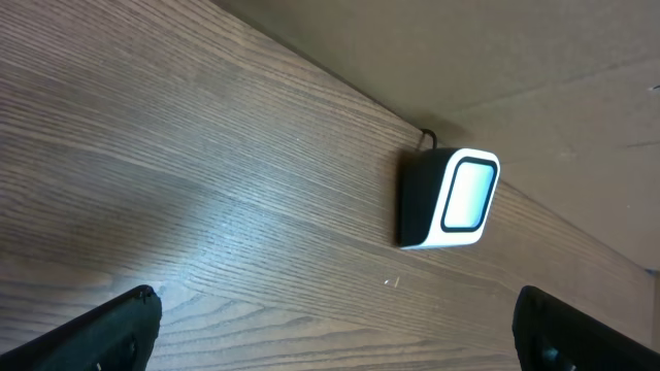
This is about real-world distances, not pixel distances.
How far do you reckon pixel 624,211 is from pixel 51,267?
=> 29.0 in.
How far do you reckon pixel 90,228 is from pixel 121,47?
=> 5.9 in.
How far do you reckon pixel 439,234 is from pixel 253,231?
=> 7.9 in.
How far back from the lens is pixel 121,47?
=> 10.9 in.
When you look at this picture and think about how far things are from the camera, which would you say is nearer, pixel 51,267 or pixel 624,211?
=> Pixel 51,267.
